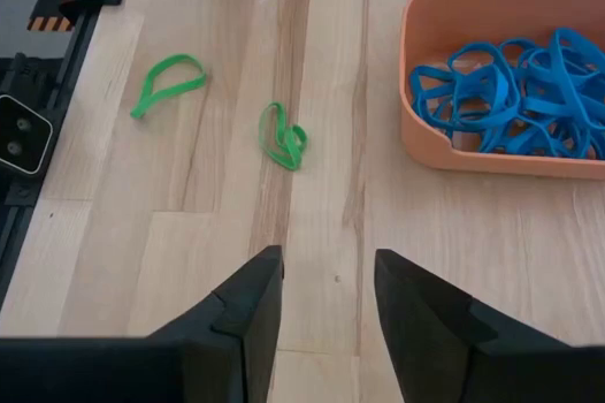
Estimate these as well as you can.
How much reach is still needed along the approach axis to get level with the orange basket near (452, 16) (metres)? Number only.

0.154

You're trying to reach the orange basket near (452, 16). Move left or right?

right

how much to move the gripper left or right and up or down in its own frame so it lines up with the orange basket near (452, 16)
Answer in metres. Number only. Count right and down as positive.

0.084, -0.079

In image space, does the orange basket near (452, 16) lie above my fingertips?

yes

